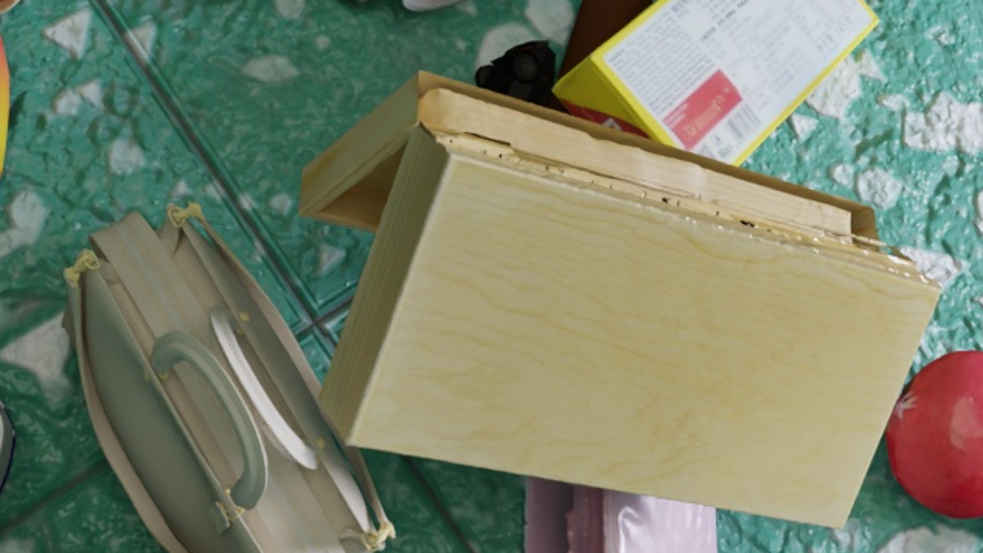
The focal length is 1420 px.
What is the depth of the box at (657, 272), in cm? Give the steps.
Opposite edges: (301, 211), (901, 394)
Real span ≈ 27.9 cm
Apparent span = √((901 - 301)² + (394 - 211)²) = 627 px
Depth = focal length × real span / apparent span = 1420 × 27.9 / 627 = 63.2 cm
